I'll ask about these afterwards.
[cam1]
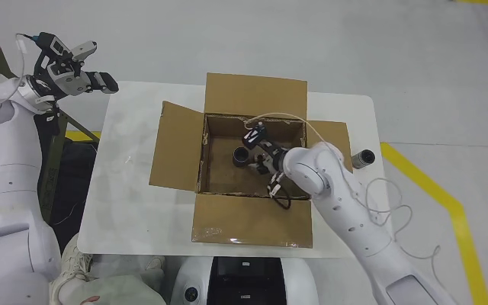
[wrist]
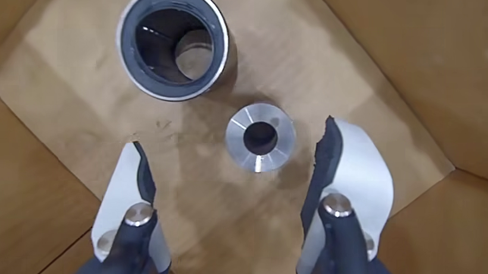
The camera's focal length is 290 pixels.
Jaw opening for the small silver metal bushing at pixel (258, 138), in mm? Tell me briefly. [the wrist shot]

36 millimetres, roughly.

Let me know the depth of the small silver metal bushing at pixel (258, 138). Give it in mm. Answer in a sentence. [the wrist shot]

It's about 155 millimetres away.

